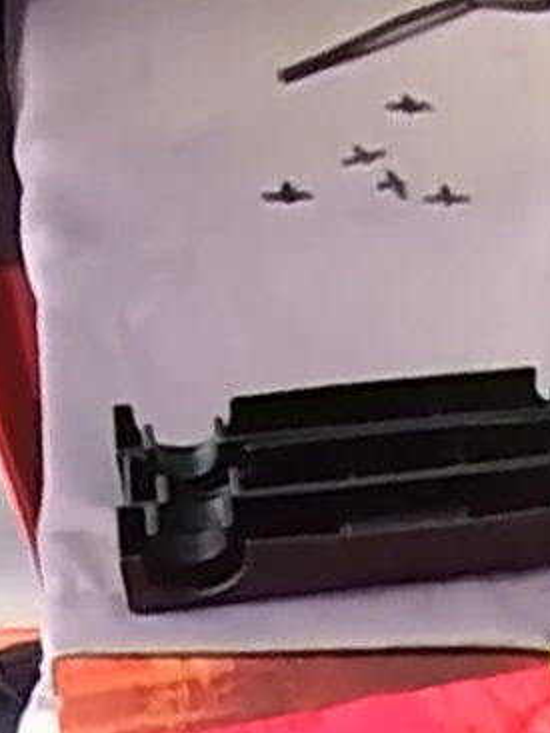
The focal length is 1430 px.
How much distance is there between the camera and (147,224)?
641mm

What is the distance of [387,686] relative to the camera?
0.457 metres

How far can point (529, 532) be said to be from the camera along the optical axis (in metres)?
0.484

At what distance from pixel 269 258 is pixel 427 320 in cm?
7.7

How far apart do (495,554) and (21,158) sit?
0.334m

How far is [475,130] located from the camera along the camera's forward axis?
2.250ft

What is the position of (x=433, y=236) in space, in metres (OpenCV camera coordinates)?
(0.070, -0.057, 0.639)

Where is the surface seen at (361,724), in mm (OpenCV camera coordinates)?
(27, 113, 444)

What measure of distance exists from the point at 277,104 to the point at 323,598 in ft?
0.977

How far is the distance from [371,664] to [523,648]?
0.051 metres

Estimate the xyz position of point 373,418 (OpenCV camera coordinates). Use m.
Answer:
(0.035, 0.018, 0.507)

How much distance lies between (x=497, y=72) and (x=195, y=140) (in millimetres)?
161

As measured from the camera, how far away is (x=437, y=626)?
1.551ft

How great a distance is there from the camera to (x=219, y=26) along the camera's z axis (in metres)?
0.744

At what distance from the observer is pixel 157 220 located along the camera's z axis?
63.9cm

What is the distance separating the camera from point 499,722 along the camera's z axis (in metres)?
0.440

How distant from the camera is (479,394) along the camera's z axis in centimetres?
51.8
